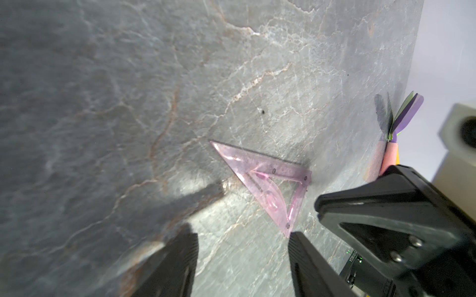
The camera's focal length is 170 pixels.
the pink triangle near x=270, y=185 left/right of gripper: right
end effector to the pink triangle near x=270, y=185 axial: 4.5 centimetres
